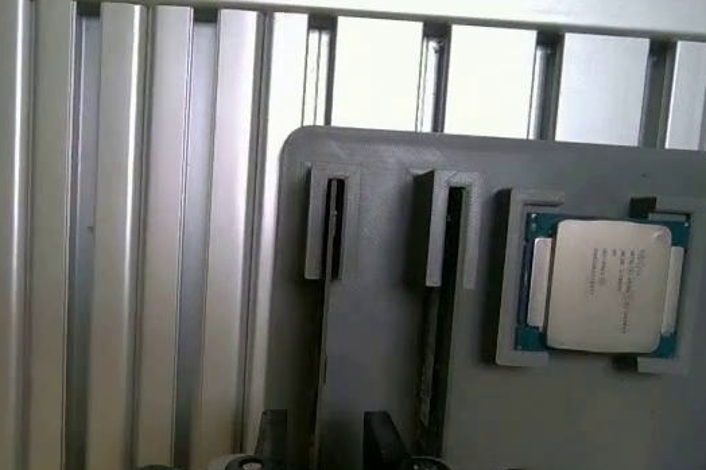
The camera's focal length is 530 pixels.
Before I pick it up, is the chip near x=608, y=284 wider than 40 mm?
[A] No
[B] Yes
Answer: B
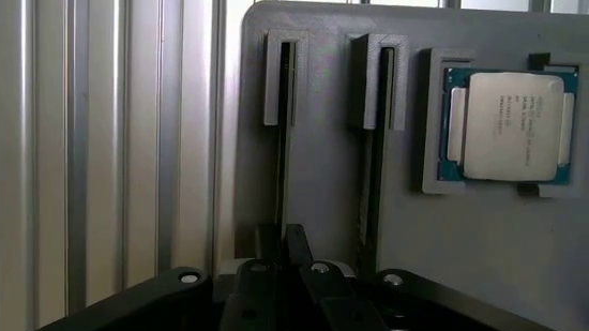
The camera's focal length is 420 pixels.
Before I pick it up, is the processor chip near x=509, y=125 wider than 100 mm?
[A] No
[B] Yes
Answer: A
